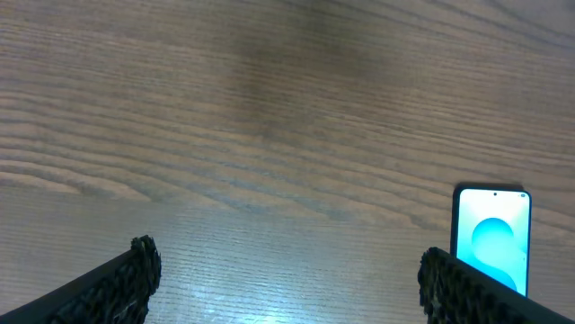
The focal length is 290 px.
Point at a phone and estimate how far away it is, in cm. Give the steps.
Location: (491, 206)
Opposite edges: (451, 237), (529, 241)
Size in pixels = √((529 - 451)² + (241 - 237)²) = 78 px
Physical size ≈ 7.6 cm
Distance = focal length × physical size / size in pixels = 290 × 7.6 / 78 = 28.3 cm
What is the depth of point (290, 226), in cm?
26.9
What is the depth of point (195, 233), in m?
0.262
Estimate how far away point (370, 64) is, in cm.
27.9
